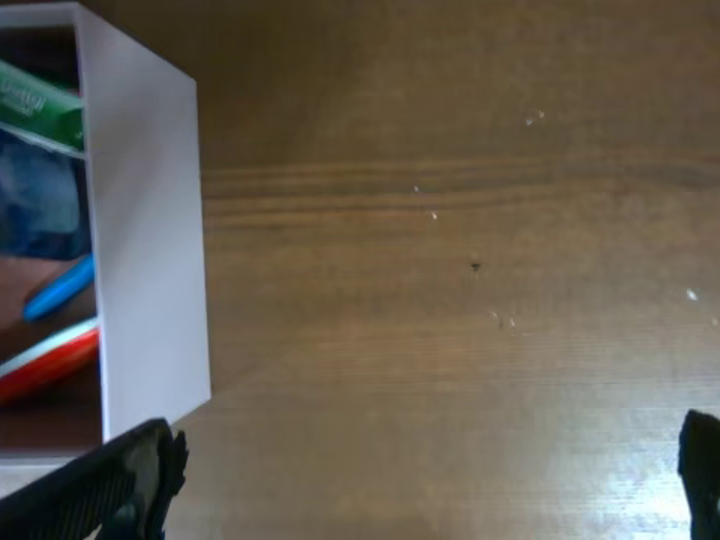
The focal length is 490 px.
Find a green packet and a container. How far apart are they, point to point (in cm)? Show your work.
Green packet: pixel (24, 92), depth ≈ 20.1 cm
Container: pixel (152, 225), depth ≈ 23.6 cm
Difference across the image ≈ 6.3 cm
Depth difference = 23.6 − 20.1 = 3.5 cm
Distance = √(difference across the image² + depth difference²) = √(6.3² + 3.5²) = 7.2 cm
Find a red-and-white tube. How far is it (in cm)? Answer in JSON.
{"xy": [32, 368], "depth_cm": 26.8}
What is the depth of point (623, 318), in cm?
27.5
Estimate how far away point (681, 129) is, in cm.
26.7
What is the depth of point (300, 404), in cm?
29.1
